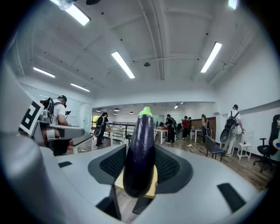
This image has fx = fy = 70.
Question: How far into the scene is the spot at (x=98, y=139), counting from the camera? Give it in m.
Answer: around 2.58 meters

Question: Give me the depth of the spot at (x=124, y=85). Give it in m.
Answer: around 4.09 meters

Question: Camera distance of the spot at (x=195, y=74)? Give it in m.
Answer: around 2.47 meters

Question: Find the distance between the spot at (x=166, y=87) and the camera. Give it in m.
Answer: around 3.28 meters

Question: Find which of the spot at (x=129, y=63) and the spot at (x=168, y=59) lies farther from the camera.
Answer: the spot at (x=129, y=63)

Question: Could you work out the distance between the spot at (x=124, y=85) and the spot at (x=168, y=59)? Give it in m.
Answer: around 2.94 meters

Question: How far off is the spot at (x=171, y=60) from whoever took this picture? Give it in m.
Answer: around 2.15 meters

